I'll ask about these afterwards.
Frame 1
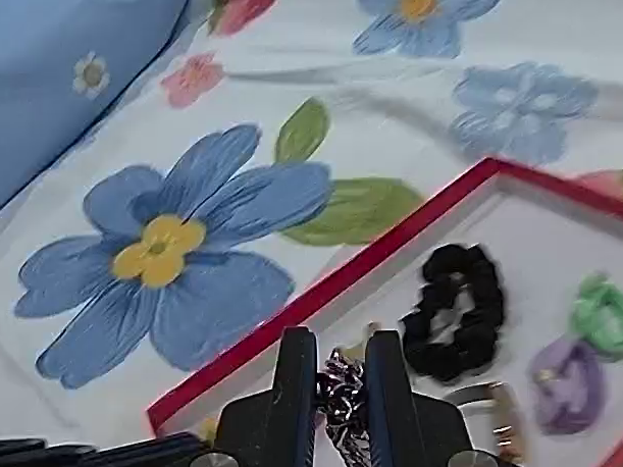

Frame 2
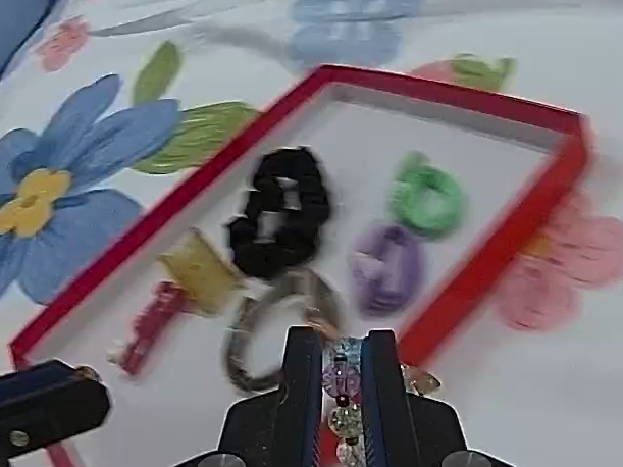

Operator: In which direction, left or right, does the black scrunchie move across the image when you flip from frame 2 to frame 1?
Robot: right
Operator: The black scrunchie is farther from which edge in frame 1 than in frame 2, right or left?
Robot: left
